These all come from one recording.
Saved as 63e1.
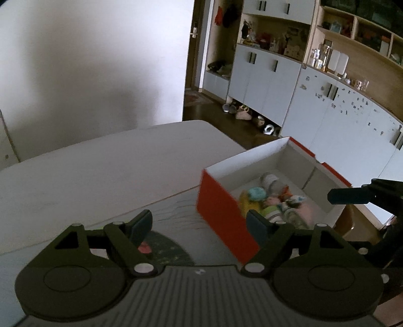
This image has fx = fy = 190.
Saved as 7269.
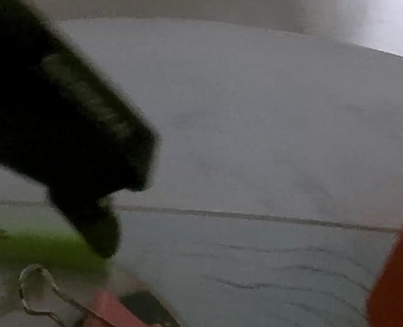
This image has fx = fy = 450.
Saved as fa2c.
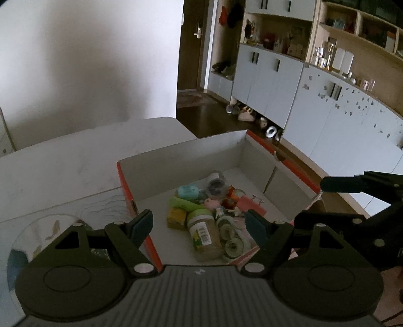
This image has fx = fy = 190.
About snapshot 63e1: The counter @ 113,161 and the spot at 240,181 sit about 12.5 in from each other.
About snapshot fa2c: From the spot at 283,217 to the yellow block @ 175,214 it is 8.0 in.
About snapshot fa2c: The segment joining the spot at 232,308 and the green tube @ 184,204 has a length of 10.4 in.
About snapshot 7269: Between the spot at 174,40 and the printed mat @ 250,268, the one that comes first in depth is the printed mat @ 250,268.
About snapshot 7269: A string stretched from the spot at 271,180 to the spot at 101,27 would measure 9.9 in.
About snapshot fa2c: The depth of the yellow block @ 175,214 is 11.8 in.
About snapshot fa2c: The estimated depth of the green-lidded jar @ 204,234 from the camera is 10.5 in.
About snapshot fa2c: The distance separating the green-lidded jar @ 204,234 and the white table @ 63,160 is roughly 17.5 in.
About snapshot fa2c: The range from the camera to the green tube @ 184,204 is 11.9 in.
